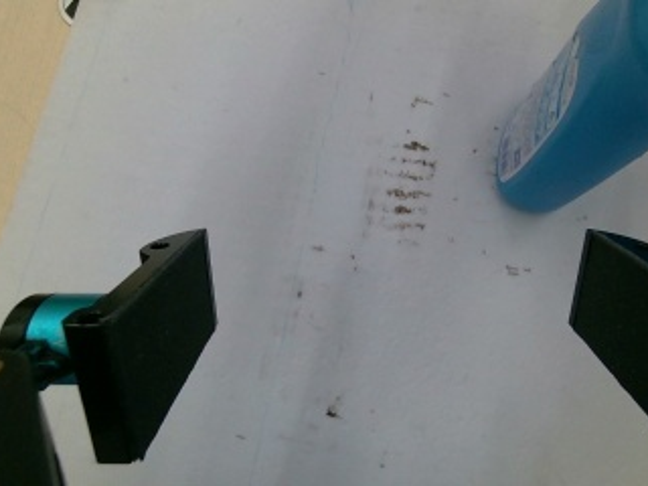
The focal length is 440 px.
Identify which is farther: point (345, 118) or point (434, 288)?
point (345, 118)

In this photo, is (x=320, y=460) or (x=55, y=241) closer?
(x=320, y=460)

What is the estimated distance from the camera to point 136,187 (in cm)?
30.8

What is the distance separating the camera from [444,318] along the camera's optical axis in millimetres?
273

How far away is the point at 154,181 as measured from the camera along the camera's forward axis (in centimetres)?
30.7

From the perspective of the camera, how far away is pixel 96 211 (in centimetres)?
30.7

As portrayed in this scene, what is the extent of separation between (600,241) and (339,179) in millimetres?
214

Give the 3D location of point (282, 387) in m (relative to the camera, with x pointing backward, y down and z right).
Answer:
(-0.276, 0.090, -0.025)

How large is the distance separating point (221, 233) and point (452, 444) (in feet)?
0.645

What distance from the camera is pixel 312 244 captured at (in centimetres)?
28.9

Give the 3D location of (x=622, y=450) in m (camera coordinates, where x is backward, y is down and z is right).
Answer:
(-0.250, 0.125, 0.179)

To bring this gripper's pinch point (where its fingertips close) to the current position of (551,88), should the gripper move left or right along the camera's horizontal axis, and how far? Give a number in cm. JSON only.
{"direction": "right", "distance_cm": 9.4}

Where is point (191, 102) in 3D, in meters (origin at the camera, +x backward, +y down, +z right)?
(-0.314, -0.099, -0.092)

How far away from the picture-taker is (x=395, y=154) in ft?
0.965

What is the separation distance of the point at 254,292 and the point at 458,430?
0.502 feet

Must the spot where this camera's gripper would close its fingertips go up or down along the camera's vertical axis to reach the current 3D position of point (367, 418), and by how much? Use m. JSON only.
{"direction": "down", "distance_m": 0.100}

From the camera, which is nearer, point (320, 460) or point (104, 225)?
point (320, 460)

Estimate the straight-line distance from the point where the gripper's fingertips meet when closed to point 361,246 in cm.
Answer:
17.4

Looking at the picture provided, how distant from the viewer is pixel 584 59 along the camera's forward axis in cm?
17.1

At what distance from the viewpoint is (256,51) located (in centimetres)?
31.6

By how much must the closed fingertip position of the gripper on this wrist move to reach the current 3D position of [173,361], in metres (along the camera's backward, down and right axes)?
(0.026, 0.015, -0.047)

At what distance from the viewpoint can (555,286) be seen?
26.9 cm

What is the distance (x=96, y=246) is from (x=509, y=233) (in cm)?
27.3

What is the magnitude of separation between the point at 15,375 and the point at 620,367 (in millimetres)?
106

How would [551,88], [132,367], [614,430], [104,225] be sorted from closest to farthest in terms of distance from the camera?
[132,367] → [551,88] → [614,430] → [104,225]

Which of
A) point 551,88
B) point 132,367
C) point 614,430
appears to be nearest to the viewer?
point 132,367

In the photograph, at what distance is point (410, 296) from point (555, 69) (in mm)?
150
